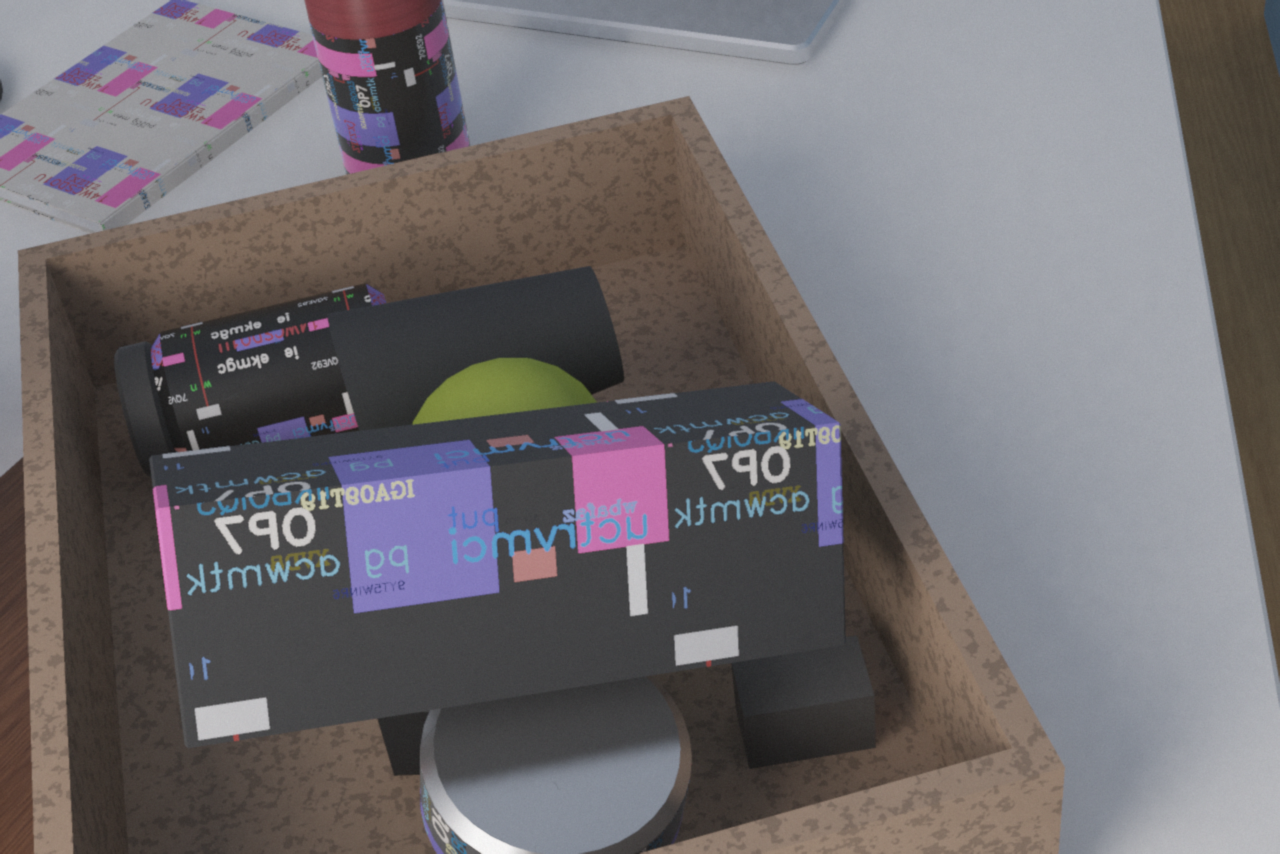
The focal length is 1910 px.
In terms of distance to the camera, between point (x=726, y=843) and point (x=1273, y=555) the larger belongs to point (x=1273, y=555).
The estimated depth of the book at (x=147, y=113) from the camera is 1020mm.
From the camera's viewpoint, the closer of the can at (x=557, y=772) and point (x=736, y=45) is the can at (x=557, y=772).
In camera coordinates, the block at (x=804, y=705) has a depth of 645mm.
From the lens, point (x=337, y=562) is about 553mm away.
The cup at (x=468, y=332) is at a depth of 708mm.
By my estimate, point (x=800, y=734) is 653mm from the camera.
